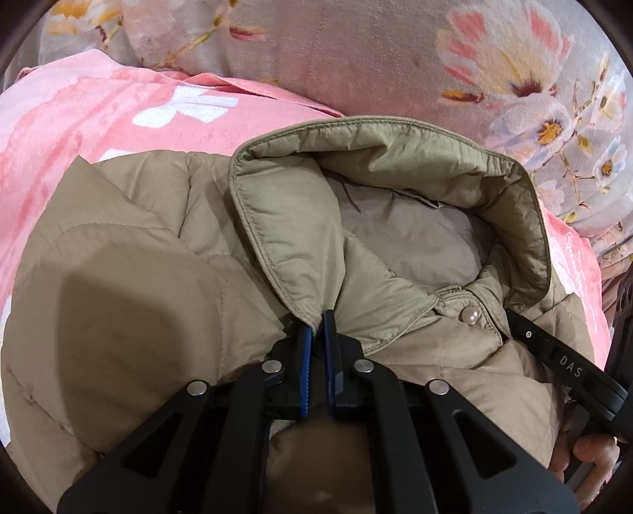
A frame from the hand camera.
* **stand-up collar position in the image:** (379, 158)
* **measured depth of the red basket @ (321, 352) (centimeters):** no red basket in this image
